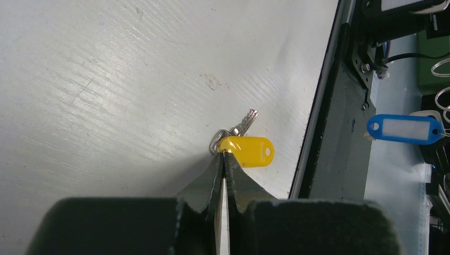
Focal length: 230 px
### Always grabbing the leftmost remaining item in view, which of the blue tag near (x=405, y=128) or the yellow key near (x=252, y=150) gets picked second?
the blue tag

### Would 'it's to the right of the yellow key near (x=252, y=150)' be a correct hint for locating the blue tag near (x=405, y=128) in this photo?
yes

